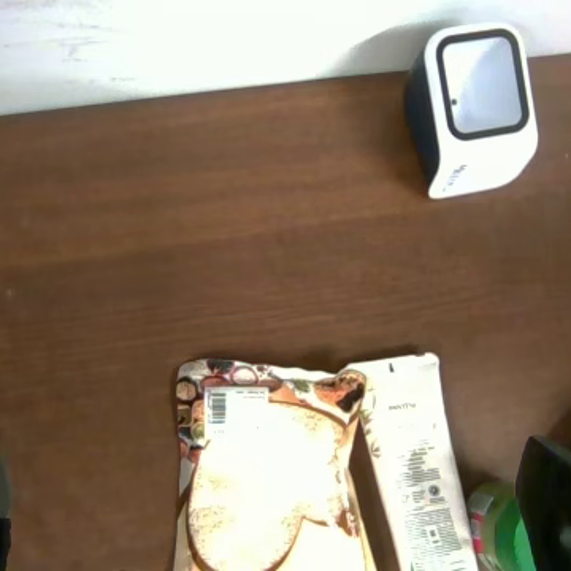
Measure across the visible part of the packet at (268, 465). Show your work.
Physical size ≈ 12.6 cm
Edges: (181, 465), (346, 465)
Apparent size = 346 − 181 = 165 px
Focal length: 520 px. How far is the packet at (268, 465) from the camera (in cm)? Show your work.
Depth = focal length × physical size / apparent size = 520 × 12.6 / 165 = 39.7 cm
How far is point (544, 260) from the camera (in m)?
0.469
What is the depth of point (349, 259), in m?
0.457
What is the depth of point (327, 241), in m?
0.461
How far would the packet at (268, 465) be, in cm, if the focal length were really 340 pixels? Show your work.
Depth = focal length × physical size / apparent size = 340 × 12.6 / 165 = 26.0 cm
